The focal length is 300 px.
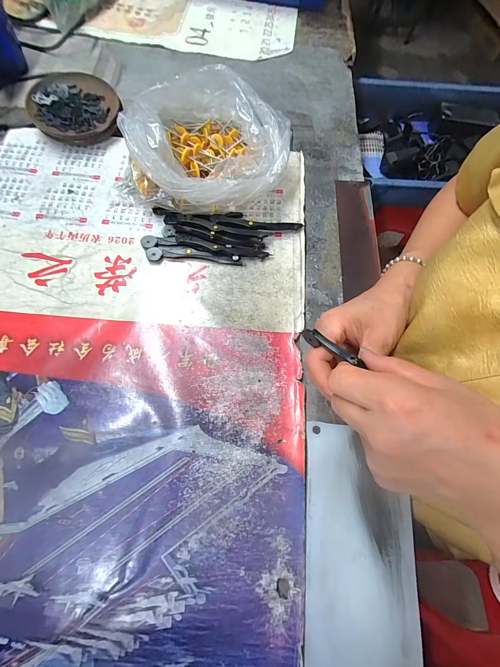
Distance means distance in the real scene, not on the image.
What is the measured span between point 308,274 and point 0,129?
461mm

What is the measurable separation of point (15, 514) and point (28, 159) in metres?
0.423

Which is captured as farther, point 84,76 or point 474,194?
point 84,76

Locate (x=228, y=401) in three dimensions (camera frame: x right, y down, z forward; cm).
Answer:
(-2.3, 7.0, 31.2)

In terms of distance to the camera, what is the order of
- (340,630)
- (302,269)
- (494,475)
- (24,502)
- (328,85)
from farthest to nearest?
(328,85), (302,269), (24,502), (340,630), (494,475)

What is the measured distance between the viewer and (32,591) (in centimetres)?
25.0

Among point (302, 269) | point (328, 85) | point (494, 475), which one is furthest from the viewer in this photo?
point (328, 85)

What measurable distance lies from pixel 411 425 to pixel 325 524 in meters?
0.164

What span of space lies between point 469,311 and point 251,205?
0.282m

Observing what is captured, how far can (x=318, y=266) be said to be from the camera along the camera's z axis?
372 millimetres

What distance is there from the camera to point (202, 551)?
265 millimetres

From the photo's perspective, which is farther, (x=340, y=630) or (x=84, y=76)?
(x=84, y=76)

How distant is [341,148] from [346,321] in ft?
1.040

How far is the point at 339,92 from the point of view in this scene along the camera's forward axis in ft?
1.591

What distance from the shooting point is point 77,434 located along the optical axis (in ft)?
0.952

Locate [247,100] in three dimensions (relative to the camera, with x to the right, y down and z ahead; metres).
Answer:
(-0.003, -0.277, 0.360)

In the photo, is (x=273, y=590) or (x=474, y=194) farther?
(x=474, y=194)

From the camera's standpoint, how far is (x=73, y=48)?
0.481m

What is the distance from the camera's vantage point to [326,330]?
0.266 metres

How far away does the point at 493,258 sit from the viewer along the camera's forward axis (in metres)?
0.214

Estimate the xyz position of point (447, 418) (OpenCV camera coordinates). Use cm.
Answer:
(10.3, 4.5, 15.9)

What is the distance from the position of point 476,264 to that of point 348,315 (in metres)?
0.097

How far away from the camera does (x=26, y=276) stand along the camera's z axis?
0.348m
